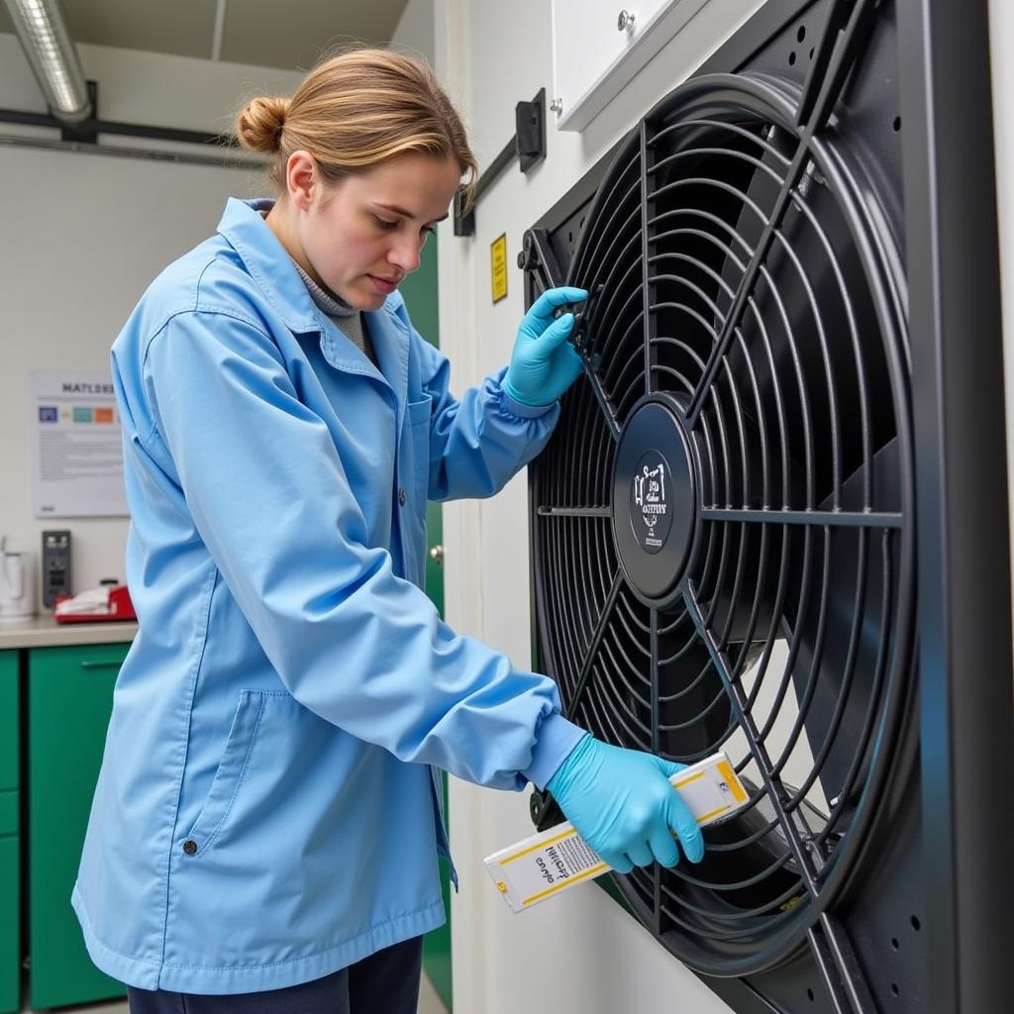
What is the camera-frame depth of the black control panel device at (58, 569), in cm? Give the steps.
Edges: (53, 530), (53, 609)
Actual size across the line of sight: about 26.2 cm
Apparent size = 609 - 530 = 79 px
Focal length: about 880 px
Depth = focal length * actual size / apparent size = 880 * 26.2 / 79 = 291.8 cm
